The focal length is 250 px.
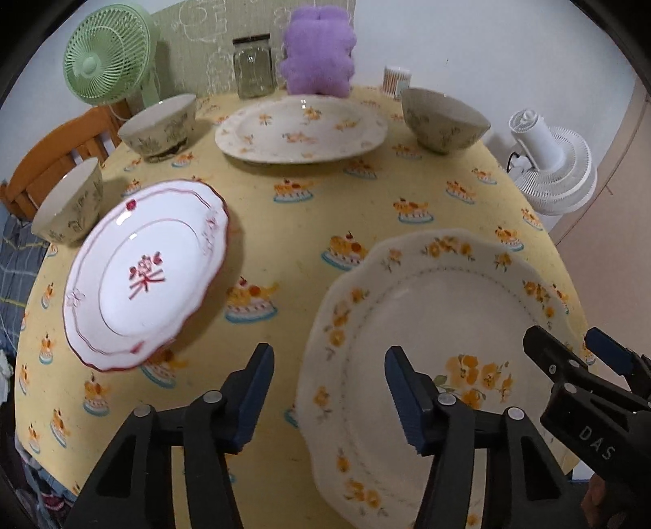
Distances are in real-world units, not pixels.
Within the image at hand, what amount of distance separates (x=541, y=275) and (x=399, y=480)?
0.237 m

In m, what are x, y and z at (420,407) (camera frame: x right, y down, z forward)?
(0.030, 0.040, 0.070)

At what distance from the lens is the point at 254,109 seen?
0.275 metres

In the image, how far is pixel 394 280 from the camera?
0.157m

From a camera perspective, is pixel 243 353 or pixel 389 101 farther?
pixel 389 101

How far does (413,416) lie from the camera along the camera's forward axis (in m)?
0.072

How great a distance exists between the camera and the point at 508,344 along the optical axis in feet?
0.491

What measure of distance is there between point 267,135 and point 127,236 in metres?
0.207

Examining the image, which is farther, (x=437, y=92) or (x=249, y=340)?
(x=437, y=92)

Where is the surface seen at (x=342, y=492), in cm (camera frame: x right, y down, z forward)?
(0.7, 9.9, 8.8)

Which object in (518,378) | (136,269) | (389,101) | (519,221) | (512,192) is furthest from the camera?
(389,101)

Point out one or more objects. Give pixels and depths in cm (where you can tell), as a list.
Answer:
- purple plush toy [320,53]
- small cup [396,79]: 35.6 cm
- red-trimmed white plate [147,273]: 17.1 cm
- green fan [108,53]
- glass jar [253,67]
- flowered plate [301,130]: 28.6 cm

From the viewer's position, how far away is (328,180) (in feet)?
0.781

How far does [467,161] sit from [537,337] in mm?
287

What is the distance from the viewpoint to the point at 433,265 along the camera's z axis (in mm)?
166

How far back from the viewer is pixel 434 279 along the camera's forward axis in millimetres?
166

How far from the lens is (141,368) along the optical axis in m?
0.139

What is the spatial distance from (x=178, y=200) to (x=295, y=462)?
0.738 ft
